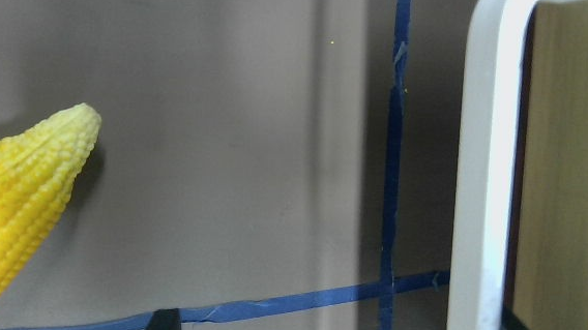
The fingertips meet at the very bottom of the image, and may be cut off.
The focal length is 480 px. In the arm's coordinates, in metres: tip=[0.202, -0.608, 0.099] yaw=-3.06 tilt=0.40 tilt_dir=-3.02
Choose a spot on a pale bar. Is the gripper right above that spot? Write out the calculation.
Pale bar: pixel (480, 154)
Where the gripper would land: (236, 236)
Gap right in the picture ~ 0.023 m
Gap up in the picture ~ 0.057 m
Picture right, in the arm's axes = (cos(yaw), sin(yaw)) = (cos(-3.06), sin(-3.06)) = (-0.997, -0.082)
Picture up, in the arm's axes = (-sin(yaw), cos(yaw)) = (0.082, -0.997)
Move = gap right * picture right + gap up * picture up = 0.023 * (-0.997, -0.082) + 0.057 * (0.082, -0.997) = (-0.018, -0.059) m
Goal = tip + move = (0.202, -0.608) + (-0.018, -0.059) = (0.184, -0.667) m
Distance to move = sqrt((-0.018)**2 + (-0.059)**2) = 0.062 m
Lined up (within 0.02 m)? 0.062 >= 0.02, so no
